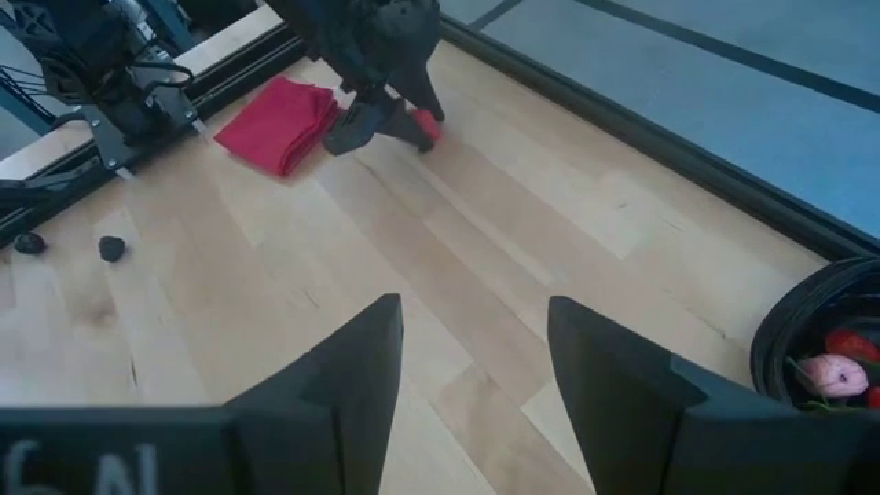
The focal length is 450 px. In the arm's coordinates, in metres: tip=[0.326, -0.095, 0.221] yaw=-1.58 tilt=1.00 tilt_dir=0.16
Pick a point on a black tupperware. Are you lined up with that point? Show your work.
Black tupperware: pixel (824, 345)
Where the gripper would land if lowered vertically: (539, 477)
Error right in the picture ≈ 0.186 m
Error up in the picture ≈ 0.065 m
Picture right, in the arm's axes = (cos(yaw), sin(yaw)) = (cos(-1.58), sin(-1.58)) = (-0.009, -1.000)
Picture up, in the arm's axes = (-sin(yaw), cos(yaw)) = (1.000, -0.009)
Move = error right · picture right + error up · picture up = 0.186 · (-0.009, -1.000) + 0.065 · (1.000, -0.009) = (0.063, -0.187) m
Goal = tip + move = (0.326, -0.095) + (0.063, -0.187) = (0.389, -0.282) m
Length of the move = √(0.063² + (-0.187)²) = 0.197 m
Lined up (within 0.02 m)? 0.197 ≥ 0.02, so no
